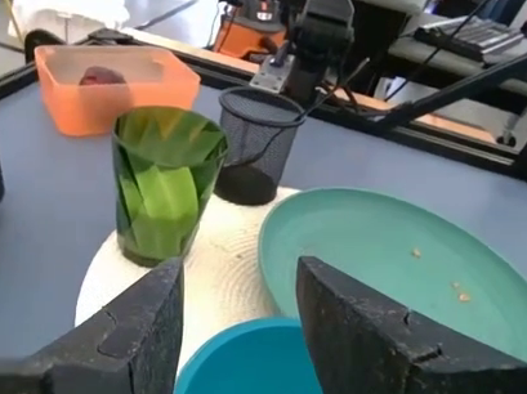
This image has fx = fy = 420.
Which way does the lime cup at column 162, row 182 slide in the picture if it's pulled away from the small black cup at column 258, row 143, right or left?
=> left
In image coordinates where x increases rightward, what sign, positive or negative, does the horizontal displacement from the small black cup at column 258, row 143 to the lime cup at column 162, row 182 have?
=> negative
